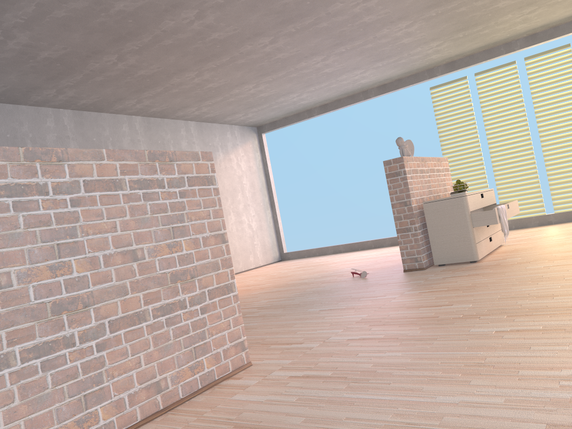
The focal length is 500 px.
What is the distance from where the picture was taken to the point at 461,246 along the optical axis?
442 centimetres

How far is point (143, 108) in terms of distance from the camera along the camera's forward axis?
21.3 ft

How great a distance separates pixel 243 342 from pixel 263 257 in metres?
6.17

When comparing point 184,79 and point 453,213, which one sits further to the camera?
point 184,79

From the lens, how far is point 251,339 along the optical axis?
2961 millimetres

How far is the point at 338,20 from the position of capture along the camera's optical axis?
4.76 m

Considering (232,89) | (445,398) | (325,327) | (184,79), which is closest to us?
(445,398)

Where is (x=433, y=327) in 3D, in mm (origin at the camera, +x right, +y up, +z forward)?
(735, -565, 2473)

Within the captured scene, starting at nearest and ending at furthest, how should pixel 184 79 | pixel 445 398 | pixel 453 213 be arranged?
pixel 445 398
pixel 453 213
pixel 184 79

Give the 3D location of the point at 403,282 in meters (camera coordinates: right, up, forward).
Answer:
(0.96, -0.55, 4.04)

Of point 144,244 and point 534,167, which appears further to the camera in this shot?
point 534,167

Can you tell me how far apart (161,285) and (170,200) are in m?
0.37

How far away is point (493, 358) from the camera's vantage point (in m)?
1.87

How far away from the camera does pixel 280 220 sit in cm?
898

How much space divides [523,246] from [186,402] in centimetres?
396

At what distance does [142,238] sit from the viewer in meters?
2.00

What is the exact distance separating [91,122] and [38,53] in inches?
77.4

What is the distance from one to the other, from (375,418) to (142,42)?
3.92 meters

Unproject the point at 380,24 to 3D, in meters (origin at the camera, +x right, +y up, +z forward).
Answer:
(0.96, 1.94, 5.05)

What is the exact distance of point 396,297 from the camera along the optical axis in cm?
344

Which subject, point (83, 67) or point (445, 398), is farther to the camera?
point (83, 67)

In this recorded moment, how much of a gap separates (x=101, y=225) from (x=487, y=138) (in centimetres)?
618

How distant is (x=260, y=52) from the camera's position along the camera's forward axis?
5213 mm
